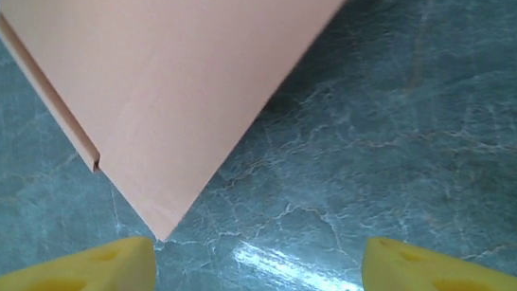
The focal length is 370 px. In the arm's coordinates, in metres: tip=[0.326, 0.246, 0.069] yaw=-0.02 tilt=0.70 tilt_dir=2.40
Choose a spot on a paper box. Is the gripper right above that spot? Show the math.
Paper box: pixel (187, 12)
Spot straight below the gripper: (331, 208)
Error right in the picture ~ -0.030 m
Error up in the picture ~ 0.066 m
Picture right, in the arm's axes = (cos(yaw), sin(yaw)) = (cos(-0.02), sin(-0.02)) = (1.000, -0.020)
Picture up, in the arm's axes = (-sin(yaw), cos(yaw)) = (0.020, 1.000)
Move = error right * picture right + error up * picture up = -0.030 * (1.000, -0.020) + 0.066 * (0.020, 1.000) = (-0.029, 0.067) m
Goal = tip + move = (0.326, 0.246) + (-0.029, 0.067) = (0.297, 0.313) m
Distance to move = sqrt((-0.029)**2 + 0.067**2) = 0.073 m
Lined up (within 0.02 m)? 0.073 >= 0.02, so no
